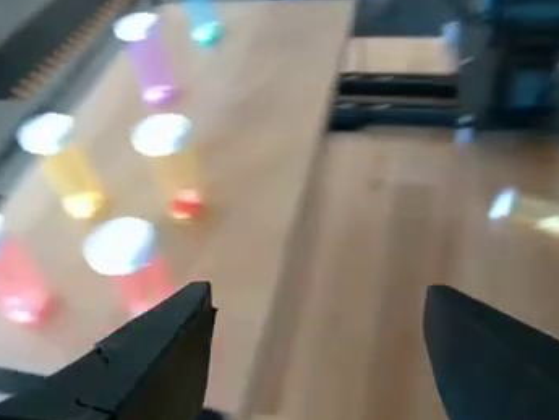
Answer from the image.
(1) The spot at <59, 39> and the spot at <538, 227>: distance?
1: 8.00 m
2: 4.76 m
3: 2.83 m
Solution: 3
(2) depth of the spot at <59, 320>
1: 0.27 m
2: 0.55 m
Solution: 1
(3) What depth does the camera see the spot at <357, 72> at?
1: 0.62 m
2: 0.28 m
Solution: 1
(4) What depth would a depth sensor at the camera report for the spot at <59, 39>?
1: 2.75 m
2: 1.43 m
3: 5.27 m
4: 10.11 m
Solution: 1
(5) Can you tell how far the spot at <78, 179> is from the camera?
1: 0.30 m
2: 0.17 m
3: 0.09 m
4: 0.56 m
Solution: 1
